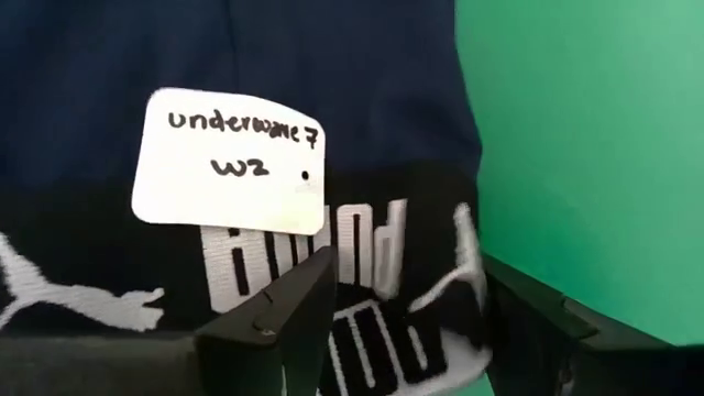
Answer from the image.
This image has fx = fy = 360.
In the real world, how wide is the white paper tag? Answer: 5.1 cm
